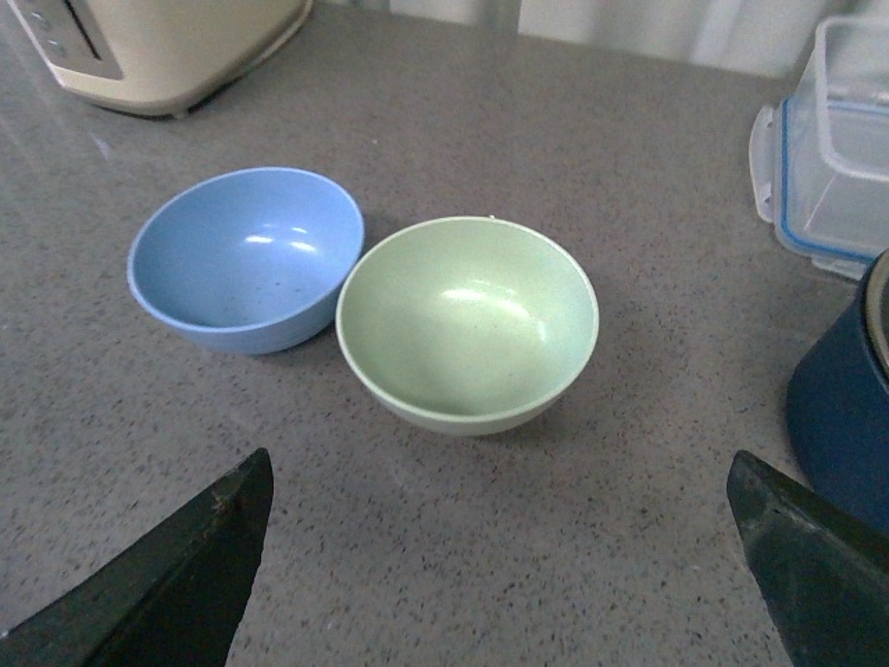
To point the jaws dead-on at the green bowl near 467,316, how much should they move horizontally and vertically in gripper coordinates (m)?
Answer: right by 0.005, down by 0.089
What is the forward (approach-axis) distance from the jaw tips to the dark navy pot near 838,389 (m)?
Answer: 0.135
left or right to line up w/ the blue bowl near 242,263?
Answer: left
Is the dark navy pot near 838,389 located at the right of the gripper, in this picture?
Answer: Yes
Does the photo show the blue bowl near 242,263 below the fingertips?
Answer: No
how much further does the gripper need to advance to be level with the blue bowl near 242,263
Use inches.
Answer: 10.7
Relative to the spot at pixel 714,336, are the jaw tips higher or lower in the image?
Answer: Lower
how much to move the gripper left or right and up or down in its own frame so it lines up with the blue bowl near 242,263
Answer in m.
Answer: left by 0.145, down by 0.071
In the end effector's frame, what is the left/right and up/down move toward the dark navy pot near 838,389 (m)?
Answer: right by 0.175, down by 0.078
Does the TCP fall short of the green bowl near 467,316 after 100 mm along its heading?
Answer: Yes
